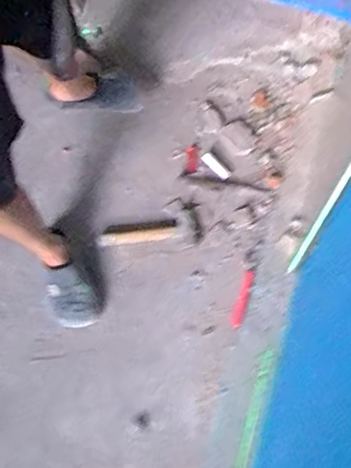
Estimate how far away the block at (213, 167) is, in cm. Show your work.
Opposite edges: (203, 154), (227, 178)
Real size ≈ 8.5 cm
Size in the image = √((227 - 203)² + (178 - 154)²) = 34 px
Focal length ≈ 470 px
Distance from the camera = focal length × real size / size in the image = 470 × 8.5 / 34 = 117.5 cm
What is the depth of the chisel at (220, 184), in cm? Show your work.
Opposite edges: (179, 178), (268, 188)
Real size ≈ 22.2 cm
Size in the image = √((268 - 179)² + (188 - 178)²) = 90 px
Distance from the camera = focal length × real size / size in the image = 470 × 22.2 / 90 = 115.9 cm
